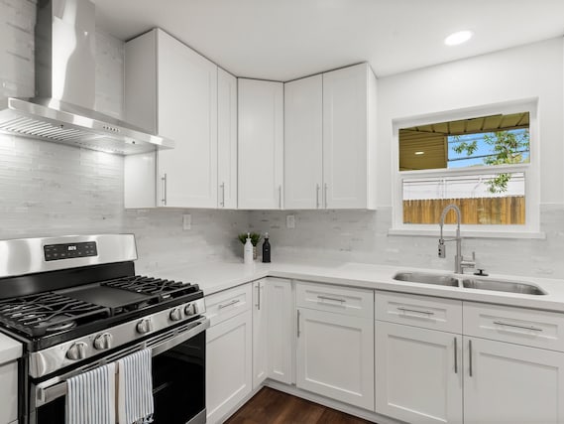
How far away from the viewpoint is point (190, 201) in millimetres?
2055

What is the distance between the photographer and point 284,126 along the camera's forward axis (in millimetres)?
2669

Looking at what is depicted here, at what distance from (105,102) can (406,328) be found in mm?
2232

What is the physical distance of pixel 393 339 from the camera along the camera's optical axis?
196 cm

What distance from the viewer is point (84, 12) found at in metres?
1.61

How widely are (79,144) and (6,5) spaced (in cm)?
68

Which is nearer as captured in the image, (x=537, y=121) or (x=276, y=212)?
(x=537, y=121)

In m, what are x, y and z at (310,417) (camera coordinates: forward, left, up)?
(2.10, -0.18, -1.32)

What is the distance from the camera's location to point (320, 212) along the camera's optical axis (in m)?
2.85

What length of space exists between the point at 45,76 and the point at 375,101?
2162 millimetres

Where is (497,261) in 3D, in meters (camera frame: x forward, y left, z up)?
(2.25, -1.45, -0.34)

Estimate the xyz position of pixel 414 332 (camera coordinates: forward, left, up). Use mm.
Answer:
(1900, -764, -692)

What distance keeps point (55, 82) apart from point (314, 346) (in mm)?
2127

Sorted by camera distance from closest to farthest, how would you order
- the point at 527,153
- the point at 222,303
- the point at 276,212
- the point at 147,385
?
the point at 147,385
the point at 222,303
the point at 527,153
the point at 276,212

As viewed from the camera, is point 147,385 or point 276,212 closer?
point 147,385

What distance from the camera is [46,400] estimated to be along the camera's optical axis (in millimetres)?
994

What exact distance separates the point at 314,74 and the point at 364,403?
2.34 m

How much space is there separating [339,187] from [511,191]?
1.17m

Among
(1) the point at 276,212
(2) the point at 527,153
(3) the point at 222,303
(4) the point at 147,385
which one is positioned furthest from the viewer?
(1) the point at 276,212

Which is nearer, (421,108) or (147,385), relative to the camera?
(147,385)

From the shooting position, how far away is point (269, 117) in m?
2.62

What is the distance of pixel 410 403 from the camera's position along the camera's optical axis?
1921 millimetres

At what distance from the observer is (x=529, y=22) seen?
6.27ft
